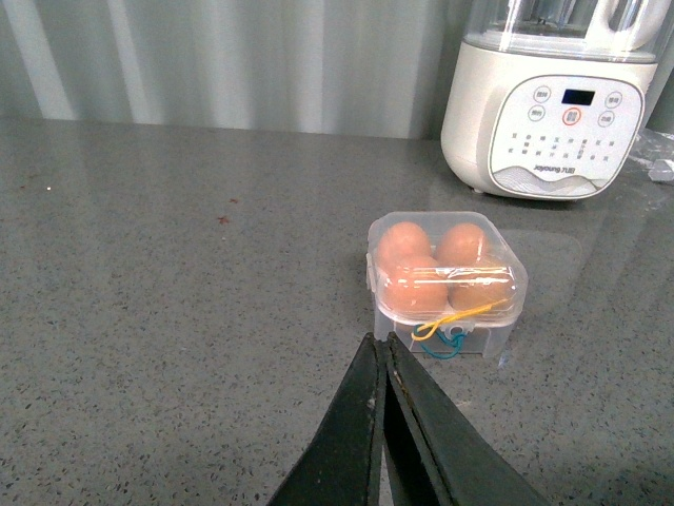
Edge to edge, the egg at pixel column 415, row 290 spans 4 cm.
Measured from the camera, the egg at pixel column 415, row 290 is 27 cm away.
